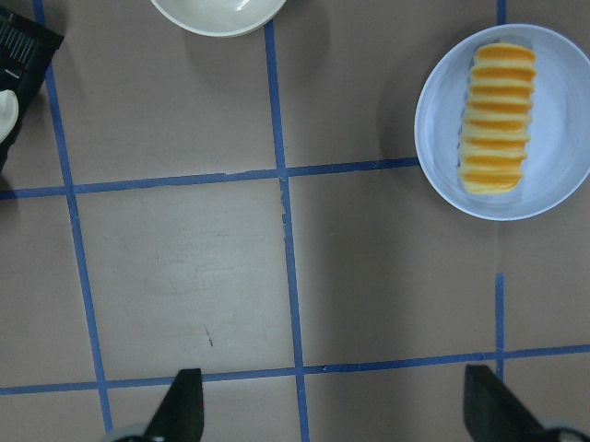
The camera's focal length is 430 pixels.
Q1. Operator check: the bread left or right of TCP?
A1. right

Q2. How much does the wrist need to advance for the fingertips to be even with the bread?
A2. 10.8 inches

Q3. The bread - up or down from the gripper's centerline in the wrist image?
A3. up

